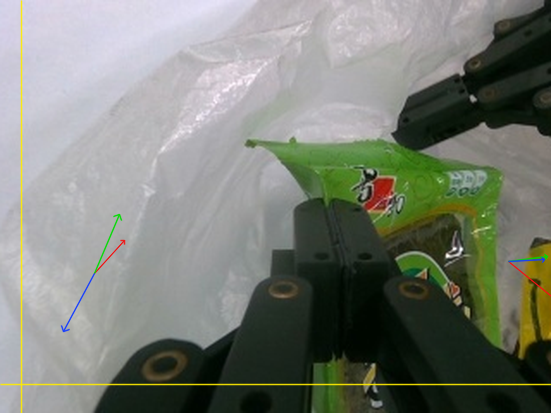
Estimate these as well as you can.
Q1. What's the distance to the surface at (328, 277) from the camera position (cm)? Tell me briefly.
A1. Maybe 8 centimetres.

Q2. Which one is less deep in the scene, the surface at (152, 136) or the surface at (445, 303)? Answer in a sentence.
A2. That's the surface at (445, 303).

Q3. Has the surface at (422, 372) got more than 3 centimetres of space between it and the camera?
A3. Yes

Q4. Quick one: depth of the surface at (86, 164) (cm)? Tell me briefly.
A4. Somewhere near 17 centimetres.

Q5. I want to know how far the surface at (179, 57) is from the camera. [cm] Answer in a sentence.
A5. It's roughly 21 centimetres from the lens.

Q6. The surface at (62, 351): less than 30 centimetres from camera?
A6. Yes

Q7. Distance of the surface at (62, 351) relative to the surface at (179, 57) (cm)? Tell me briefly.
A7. Straight line: 16 centimetres.

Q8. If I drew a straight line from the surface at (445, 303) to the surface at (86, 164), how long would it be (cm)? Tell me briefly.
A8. 16 centimetres or so.

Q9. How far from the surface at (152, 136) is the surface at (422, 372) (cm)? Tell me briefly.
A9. Best guess: 17 centimetres.

